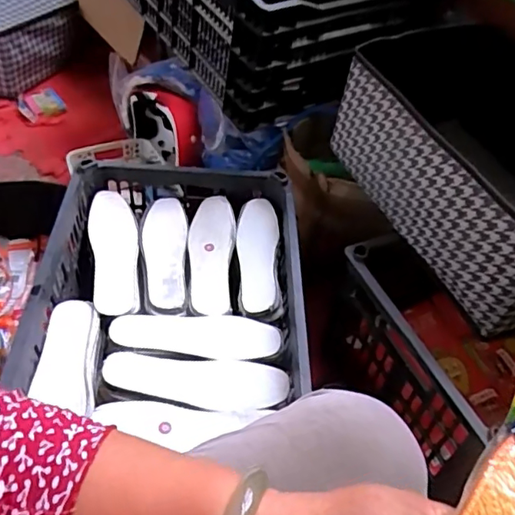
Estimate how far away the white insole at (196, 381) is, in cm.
67.1
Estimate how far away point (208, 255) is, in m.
0.806
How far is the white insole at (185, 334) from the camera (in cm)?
72.0
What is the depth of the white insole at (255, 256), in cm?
82.0
